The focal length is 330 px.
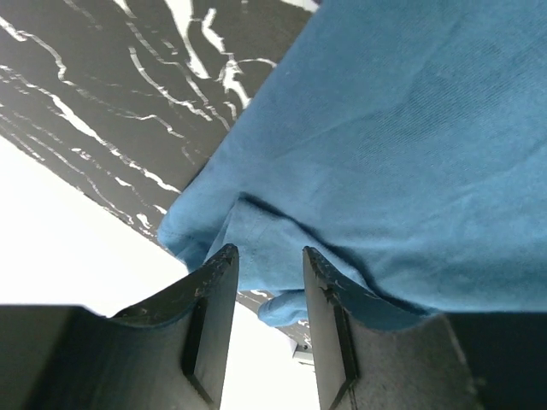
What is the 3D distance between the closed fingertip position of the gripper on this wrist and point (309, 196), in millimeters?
31

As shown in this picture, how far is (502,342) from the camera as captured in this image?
3.2 centimetres

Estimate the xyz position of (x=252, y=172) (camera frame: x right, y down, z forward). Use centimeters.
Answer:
(-1.0, -1.6, 15.4)

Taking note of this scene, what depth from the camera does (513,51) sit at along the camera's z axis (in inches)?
3.05

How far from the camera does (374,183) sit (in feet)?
0.422

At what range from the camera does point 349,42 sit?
3.59 inches

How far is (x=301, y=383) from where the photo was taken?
1.476ft

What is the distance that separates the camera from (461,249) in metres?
0.138

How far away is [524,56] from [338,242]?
0.357ft

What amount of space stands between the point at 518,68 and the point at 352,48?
0.134 feet

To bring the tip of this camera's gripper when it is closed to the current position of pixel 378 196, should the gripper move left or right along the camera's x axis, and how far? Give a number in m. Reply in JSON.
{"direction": "right", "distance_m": 0.043}

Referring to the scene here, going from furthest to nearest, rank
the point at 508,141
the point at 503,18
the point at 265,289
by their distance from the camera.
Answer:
the point at 265,289 → the point at 508,141 → the point at 503,18

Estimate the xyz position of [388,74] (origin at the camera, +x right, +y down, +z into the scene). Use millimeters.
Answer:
(32, -38, 94)

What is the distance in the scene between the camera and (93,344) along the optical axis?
38mm

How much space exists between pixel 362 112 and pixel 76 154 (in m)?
0.204

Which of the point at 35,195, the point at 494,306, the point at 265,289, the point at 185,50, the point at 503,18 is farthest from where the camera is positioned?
the point at 35,195

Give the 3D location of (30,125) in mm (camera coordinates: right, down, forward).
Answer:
(-165, -56, 223)

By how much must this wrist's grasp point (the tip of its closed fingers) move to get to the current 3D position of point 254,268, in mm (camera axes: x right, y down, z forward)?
(-10, 16, 44)

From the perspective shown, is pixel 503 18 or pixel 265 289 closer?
pixel 503 18

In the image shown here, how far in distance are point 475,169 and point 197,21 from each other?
10.2 centimetres

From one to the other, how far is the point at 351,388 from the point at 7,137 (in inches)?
12.17

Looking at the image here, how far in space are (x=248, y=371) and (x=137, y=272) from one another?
0.600 feet

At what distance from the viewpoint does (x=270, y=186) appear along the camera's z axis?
6.23 inches

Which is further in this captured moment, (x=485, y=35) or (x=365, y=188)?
(x=365, y=188)

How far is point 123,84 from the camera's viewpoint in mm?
148

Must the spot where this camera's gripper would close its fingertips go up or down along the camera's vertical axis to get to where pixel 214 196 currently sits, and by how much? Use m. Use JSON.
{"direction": "up", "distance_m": 0.025}
